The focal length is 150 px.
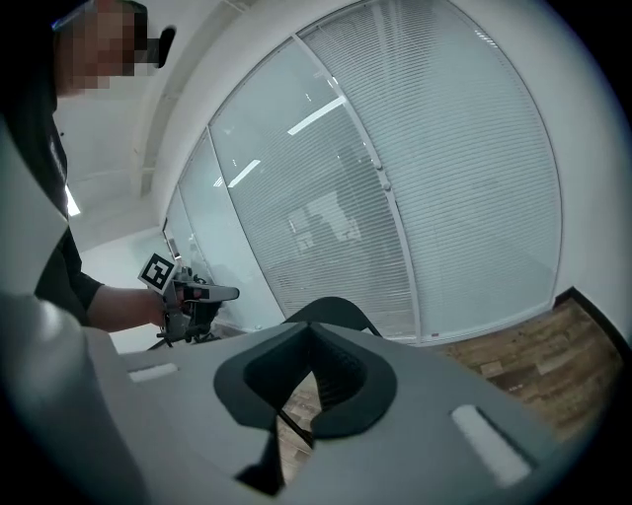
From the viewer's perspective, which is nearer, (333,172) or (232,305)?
(333,172)

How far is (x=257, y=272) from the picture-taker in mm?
1425

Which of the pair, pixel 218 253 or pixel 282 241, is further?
pixel 218 253

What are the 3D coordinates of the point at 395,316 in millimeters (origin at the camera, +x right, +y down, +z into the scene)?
(555, 448, 899)

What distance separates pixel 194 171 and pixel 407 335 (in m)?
2.755

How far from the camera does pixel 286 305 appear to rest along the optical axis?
136.1 cm

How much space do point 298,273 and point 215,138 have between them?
154.5 cm

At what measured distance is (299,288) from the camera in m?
1.208

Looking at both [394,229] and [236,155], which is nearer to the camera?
[394,229]

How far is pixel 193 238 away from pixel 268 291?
158.0cm

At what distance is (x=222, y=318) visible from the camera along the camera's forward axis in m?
2.411

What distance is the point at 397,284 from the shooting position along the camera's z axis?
32.72 inches

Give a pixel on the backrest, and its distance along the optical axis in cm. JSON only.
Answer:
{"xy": [331, 311], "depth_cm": 52.0}

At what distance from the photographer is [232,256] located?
154.0cm

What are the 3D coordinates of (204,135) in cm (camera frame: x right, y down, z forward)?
(-121.0, -127.9, 118.5)

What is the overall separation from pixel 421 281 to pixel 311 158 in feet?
3.195

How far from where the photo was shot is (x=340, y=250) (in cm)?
93.4

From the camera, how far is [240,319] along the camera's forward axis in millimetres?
2029
